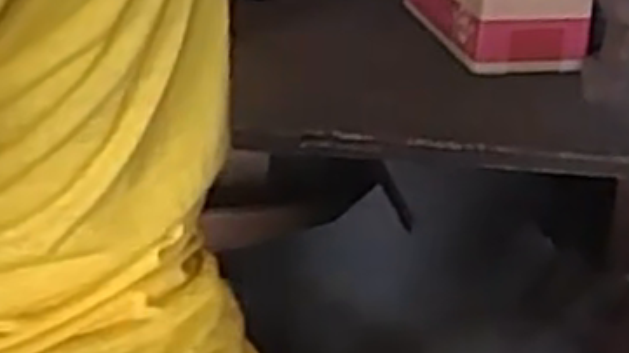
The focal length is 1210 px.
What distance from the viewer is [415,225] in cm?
152.4

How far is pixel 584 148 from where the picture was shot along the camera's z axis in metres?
0.948

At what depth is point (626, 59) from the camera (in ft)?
3.071

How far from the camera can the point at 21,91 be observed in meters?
0.284

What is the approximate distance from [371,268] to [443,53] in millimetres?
537

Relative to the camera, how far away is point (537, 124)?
38.80 inches

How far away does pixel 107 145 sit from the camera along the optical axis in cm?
31.3

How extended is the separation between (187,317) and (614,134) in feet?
2.089

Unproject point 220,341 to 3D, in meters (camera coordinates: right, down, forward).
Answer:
(-0.027, 0.048, 0.364)

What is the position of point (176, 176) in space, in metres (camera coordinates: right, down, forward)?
(-0.038, 0.000, 0.345)

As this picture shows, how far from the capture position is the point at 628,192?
949 mm

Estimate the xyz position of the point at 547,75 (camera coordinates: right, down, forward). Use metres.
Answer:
(0.197, -0.085, 1.011)

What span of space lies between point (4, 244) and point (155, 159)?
0.153ft

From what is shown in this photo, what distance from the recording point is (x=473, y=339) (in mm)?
1045

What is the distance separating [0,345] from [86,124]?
78 mm

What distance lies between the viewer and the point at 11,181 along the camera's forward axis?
0.305m

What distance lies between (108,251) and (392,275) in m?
1.227
